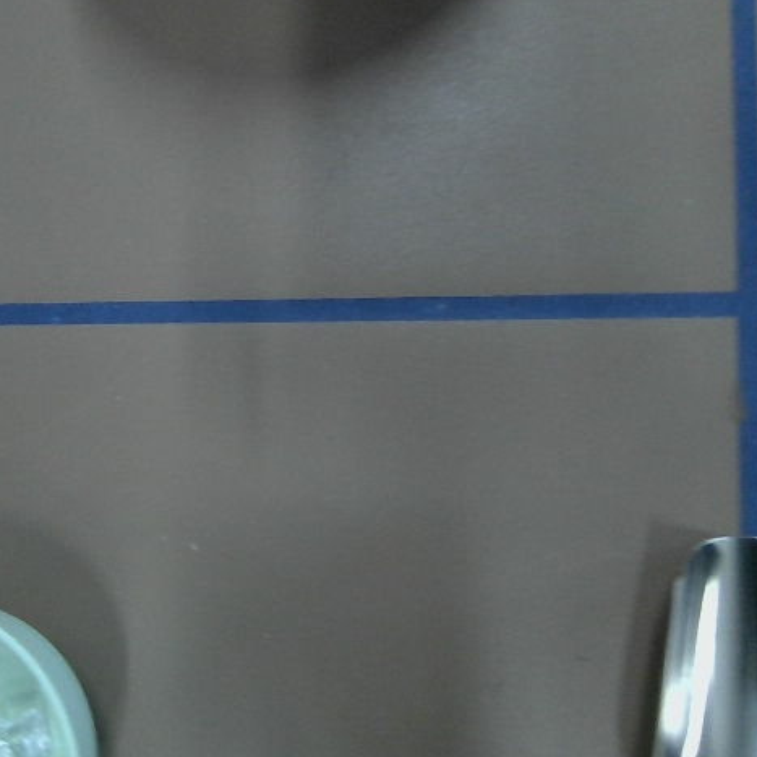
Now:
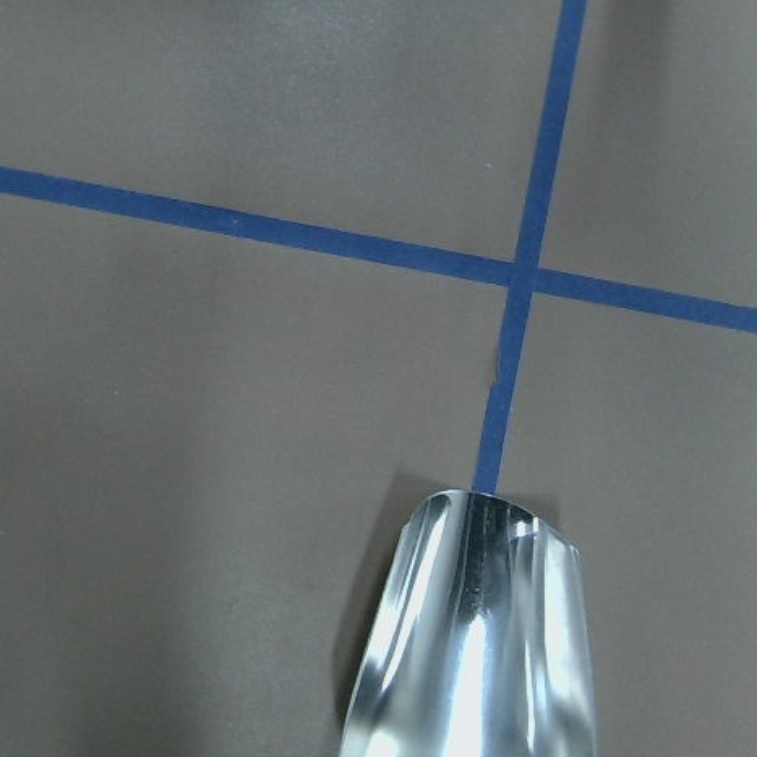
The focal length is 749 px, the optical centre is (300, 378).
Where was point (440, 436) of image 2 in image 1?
[692, 484]
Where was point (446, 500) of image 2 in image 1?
[717, 550]
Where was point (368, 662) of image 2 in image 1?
[663, 735]
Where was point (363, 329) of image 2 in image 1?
[588, 388]
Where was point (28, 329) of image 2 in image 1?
[267, 440]
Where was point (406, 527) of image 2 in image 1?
[678, 585]
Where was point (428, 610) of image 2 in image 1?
[721, 673]
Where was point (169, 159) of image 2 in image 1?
[369, 262]
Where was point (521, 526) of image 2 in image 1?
out of view
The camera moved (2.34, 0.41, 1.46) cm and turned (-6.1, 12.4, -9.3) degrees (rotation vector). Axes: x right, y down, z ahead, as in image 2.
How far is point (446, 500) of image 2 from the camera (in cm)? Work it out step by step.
In image 1: (717, 550)
Lens distortion: small
Corrected for the turn = (717, 550) rotated by (6.1, -12.4, 9.3) degrees = (496, 503)
Parallax in x = 496 − 446 = 50 px
Pixels from centre = 496 − 300 = 196 px
Depth = (focal length × move right − pixels from centre × move ahead) / parallax = (749 × 2.34 − 196 × 1.46) / 50 = (1752.66 − 286.16) / 50 = 1466.5 / 50 = 29.3 cm
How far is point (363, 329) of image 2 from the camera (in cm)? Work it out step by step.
In image 1: (588, 388)
Lens distortion: small
Corrected for the turn = (588, 388) rotated by (6.1, -12.4, 9.3) degrees = (416, 341)
Parallax in x = 416 − 363 = 53 px
Pixels from centre = 416 − 300 = 116 px
Depth = (focal length × move right − pixels from centre × move ahead) / parallax = (749 × 2.34 − 116 × 1.46) / 53 = (1752.66 − 169.36) / 53 = 1583.3 / 53 = 29.9 cm
